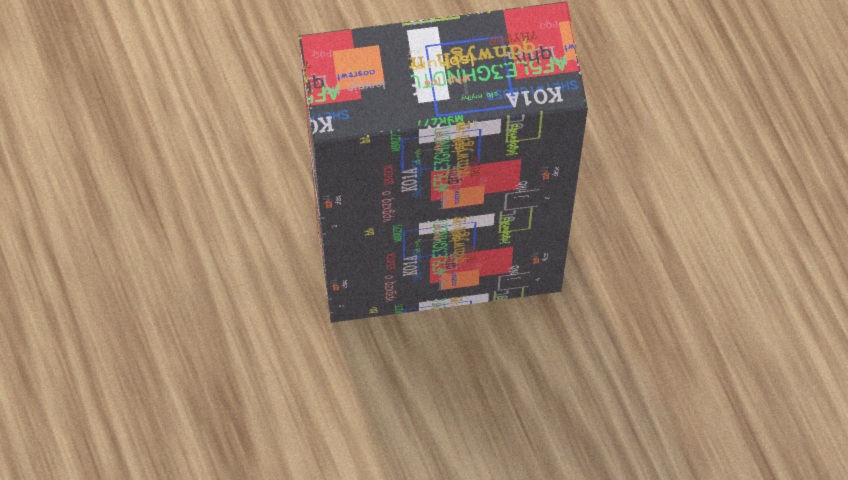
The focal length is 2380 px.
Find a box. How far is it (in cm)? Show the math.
Pixel: (444, 158)
Opposite edges: (313, 179), (582, 145)
Apparent size = sqrt((582 - 313)^2 + (179 - 145)^2) = 271 px
Actual size: about 9.4 cm
Distance from the camera = focal length * actual size / apparent size = 2380 * 9.4 / 271 = 82.6 cm
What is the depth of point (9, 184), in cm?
97.3
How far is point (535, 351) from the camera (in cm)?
94.4
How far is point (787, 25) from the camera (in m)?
1.00
